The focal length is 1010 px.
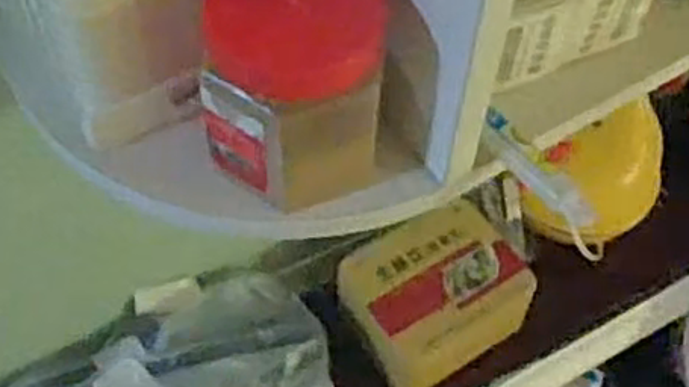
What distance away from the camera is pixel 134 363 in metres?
0.81

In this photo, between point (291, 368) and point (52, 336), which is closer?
point (291, 368)

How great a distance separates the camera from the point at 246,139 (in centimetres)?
41.7

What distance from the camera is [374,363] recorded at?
0.87 metres

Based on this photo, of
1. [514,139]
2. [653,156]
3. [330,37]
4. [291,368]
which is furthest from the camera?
[653,156]

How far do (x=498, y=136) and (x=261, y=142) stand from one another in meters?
0.11

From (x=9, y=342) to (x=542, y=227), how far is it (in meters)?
0.50

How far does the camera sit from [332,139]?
0.42 meters

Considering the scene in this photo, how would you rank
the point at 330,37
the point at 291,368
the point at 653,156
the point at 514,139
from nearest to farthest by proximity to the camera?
the point at 330,37
the point at 514,139
the point at 291,368
the point at 653,156

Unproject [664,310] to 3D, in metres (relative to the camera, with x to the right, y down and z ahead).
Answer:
(0.299, 0.110, 0.946)

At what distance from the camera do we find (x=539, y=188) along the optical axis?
1.466ft

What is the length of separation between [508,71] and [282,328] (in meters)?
0.44

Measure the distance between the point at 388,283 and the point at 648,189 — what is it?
270 mm

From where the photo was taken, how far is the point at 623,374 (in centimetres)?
99.3

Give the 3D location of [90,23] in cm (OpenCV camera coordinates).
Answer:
(-10.4, -7.0, 40.9)

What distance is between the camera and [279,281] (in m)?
0.91

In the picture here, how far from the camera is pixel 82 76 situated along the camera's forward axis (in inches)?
16.96

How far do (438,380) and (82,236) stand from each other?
35.9cm

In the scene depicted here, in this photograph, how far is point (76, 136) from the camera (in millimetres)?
457

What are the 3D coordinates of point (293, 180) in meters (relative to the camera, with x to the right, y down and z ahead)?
(-0.022, -0.006, 0.430)

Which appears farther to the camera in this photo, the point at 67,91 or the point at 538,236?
the point at 538,236

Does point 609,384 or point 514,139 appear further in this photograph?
point 609,384

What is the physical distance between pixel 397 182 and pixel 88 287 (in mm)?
588
